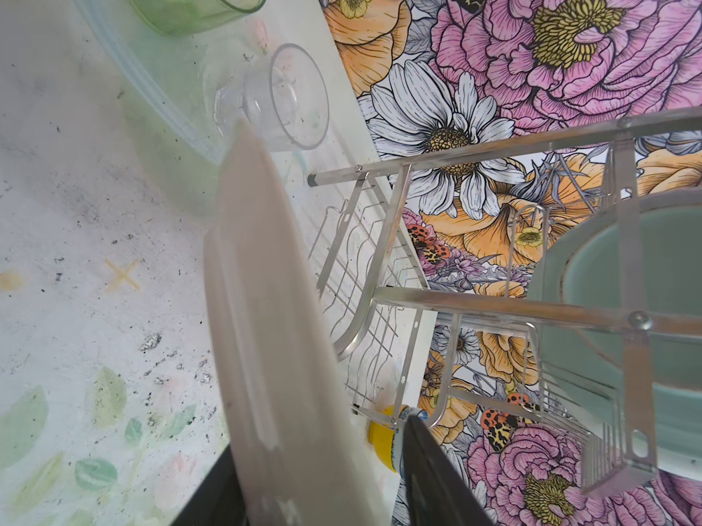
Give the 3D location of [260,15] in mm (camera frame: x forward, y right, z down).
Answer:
(348, -105, -264)

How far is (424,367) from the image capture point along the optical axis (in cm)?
89.6

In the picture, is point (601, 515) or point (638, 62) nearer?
point (638, 62)

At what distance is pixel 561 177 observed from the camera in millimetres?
561

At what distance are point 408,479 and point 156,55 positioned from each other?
1.070 feet

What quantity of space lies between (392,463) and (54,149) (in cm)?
61.1

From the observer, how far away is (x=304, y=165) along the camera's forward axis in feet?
1.394

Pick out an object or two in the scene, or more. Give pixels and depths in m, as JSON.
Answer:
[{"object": "yellow bowl", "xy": [380, 437], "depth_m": 0.593}]

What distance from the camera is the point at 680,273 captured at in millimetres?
236

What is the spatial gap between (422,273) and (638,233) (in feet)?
2.073

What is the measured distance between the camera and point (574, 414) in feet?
0.920

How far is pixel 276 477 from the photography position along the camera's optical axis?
0.067m

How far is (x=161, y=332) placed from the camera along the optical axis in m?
0.268

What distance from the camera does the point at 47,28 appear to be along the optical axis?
19.1 cm

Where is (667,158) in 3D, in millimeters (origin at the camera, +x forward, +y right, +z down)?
(488, 464, -143)

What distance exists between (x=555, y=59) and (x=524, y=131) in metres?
0.102

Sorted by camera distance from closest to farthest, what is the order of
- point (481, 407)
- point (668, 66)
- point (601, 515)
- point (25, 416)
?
point (25, 416) < point (668, 66) < point (601, 515) < point (481, 407)

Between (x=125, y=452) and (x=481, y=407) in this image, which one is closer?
(x=125, y=452)
